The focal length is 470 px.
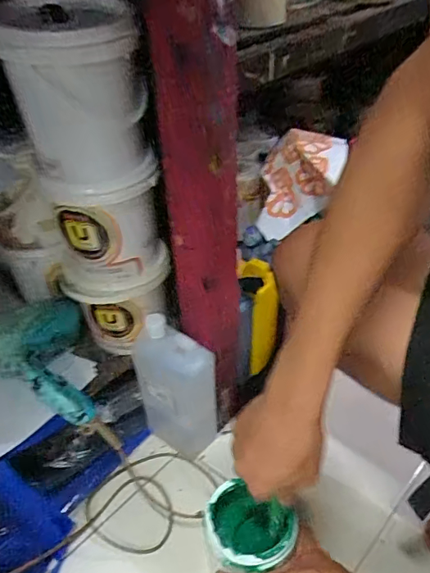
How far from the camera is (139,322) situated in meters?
0.598

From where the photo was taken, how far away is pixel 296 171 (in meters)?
0.766

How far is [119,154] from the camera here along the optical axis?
19.31 inches

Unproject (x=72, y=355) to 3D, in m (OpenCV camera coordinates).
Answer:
(-0.190, 0.099, 0.631)

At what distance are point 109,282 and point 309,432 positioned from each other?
0.987ft

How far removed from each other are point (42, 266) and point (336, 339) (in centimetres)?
41.2

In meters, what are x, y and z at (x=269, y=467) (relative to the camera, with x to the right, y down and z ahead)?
(0.045, 0.153, 0.364)

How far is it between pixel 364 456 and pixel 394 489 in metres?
0.066

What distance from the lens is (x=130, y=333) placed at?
60.7cm

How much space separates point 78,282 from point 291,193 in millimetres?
370

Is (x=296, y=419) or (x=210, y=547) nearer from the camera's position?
(x=296, y=419)

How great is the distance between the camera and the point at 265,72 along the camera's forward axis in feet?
2.211

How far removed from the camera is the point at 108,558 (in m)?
0.545

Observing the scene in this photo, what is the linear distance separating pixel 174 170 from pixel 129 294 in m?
0.143

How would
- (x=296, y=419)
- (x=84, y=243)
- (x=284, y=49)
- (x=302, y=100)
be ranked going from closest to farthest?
1. (x=296, y=419)
2. (x=84, y=243)
3. (x=284, y=49)
4. (x=302, y=100)

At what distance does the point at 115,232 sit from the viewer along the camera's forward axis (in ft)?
1.705

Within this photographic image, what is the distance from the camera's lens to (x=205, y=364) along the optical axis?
584mm

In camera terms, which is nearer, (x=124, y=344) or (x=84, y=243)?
(x=84, y=243)

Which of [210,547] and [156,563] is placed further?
[156,563]

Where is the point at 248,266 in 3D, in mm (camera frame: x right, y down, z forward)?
(51, -20, 697)

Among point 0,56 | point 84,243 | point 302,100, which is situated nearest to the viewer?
point 0,56

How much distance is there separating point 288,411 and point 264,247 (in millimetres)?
401

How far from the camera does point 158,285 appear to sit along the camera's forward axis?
1.890 ft
